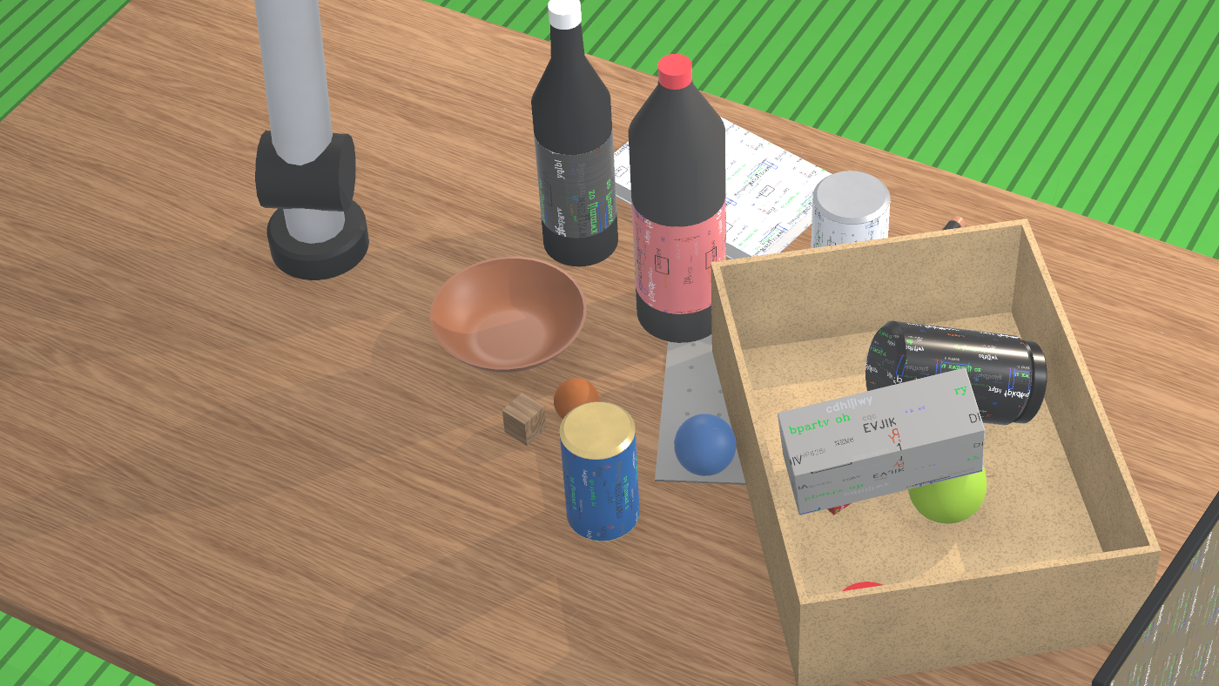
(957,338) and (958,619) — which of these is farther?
(957,338)

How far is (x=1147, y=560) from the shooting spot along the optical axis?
6.251 feet

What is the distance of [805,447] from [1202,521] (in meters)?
0.51

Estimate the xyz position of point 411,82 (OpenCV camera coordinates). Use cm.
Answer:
(-21.6, -28.4, 253.4)

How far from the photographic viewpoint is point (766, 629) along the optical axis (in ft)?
6.60

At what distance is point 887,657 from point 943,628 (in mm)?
55

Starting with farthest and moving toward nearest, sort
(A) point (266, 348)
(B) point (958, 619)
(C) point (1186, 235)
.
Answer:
(C) point (1186, 235)
(A) point (266, 348)
(B) point (958, 619)

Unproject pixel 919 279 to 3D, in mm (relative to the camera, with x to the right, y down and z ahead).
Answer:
(293, -60, 2199)

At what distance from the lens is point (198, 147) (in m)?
2.48

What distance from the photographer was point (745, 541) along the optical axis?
2079 mm

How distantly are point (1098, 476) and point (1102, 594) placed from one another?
5.32 inches

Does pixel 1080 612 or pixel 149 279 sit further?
pixel 149 279

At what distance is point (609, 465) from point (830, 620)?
242 millimetres

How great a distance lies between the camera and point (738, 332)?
221.4cm

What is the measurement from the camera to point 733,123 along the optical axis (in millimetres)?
2466

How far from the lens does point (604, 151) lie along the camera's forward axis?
2235mm

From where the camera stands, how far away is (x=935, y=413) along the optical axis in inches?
76.99

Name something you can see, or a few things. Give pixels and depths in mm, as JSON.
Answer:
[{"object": "ball", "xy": [704, 445], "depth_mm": 2090}, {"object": "block", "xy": [524, 419], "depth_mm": 2149}]
